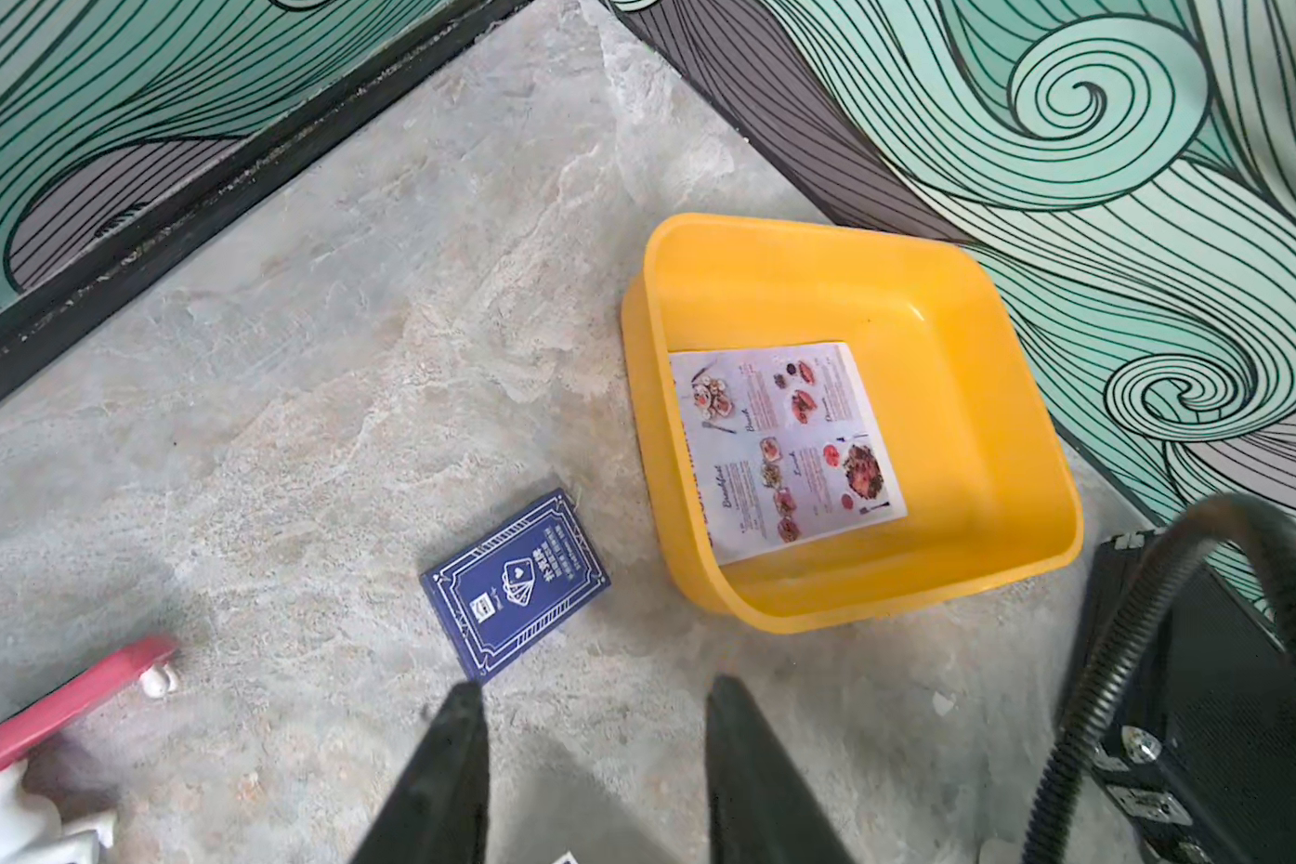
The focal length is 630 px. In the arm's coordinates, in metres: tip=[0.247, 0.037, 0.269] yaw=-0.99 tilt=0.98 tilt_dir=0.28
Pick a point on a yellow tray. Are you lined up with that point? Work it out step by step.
Yellow tray: at (740, 284)
Spot straight below the gripper: (380, 675)
Error right in the picture ≈ 0.236 m
Error up in the picture ≈ 0.260 m
Picture right, in the arm's axes = (cos(yaw), sin(yaw)) = (cos(-0.99), sin(-0.99)) = (0.549, -0.836)
Picture up, in the arm's axes = (-sin(yaw), cos(yaw)) = (0.836, 0.549)
Move = error right * picture right + error up * picture up = 0.236 * (0.549, -0.836) + 0.260 * (0.836, 0.549) = (0.347, -0.055) m
New position = tip + move = (0.247, 0.037) + (0.347, -0.055) = (0.594, -0.018) m
Length of the move = sqrt(0.347^2 + (-0.055)^2) = 0.351 m
Lined up (within 0.02 m)? 0.351 >= 0.02, so no
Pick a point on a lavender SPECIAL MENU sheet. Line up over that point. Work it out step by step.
Lavender SPECIAL MENU sheet: at (796, 478)
Spot straight below the gripper: (380, 675)
Error right in the picture ≈ 0.278 m
Error up in the picture ≈ 0.121 m
Picture right, in the arm's axes = (cos(yaw), sin(yaw)) = (cos(-0.99), sin(-0.99)) = (0.549, -0.836)
Picture up, in the arm's axes = (-sin(yaw), cos(yaw)) = (0.836, 0.549)
Move = error right * picture right + error up * picture up = 0.278 * (0.549, -0.836) + 0.121 * (0.836, 0.549) = (0.254, -0.166) m
New position = tip + move = (0.247, 0.037) + (0.254, -0.166) = (0.501, -0.129) m
Length of the move = sqrt(0.254^2 + (-0.166)^2) = 0.303 m
Lined up before the move (within 0.02 m)? 0.303 >= 0.02, so no
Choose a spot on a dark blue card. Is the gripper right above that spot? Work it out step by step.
Dark blue card: at (524, 575)
Spot straight below the gripper: (380, 675)
Error right in the picture ≈ 0.067 m
Error up in the picture ≈ 0.046 m
Picture right, in the arm's axes = (cos(yaw), sin(yaw)) = (cos(-0.99), sin(-0.99)) = (0.549, -0.836)
Picture up, in the arm's axes = (-sin(yaw), cos(yaw)) = (0.836, 0.549)
Move = error right * picture right + error up * picture up = 0.067 * (0.549, -0.836) + 0.046 * (0.836, 0.549) = (0.075, -0.031) m
New position = tip + move = (0.247, 0.037) + (0.075, -0.031) = (0.322, 0.006) m
Length of the move = sqrt(0.075^2 + (-0.031)^2) = 0.081 m
Lined up (within 0.02 m)? 0.081 >= 0.02, so no
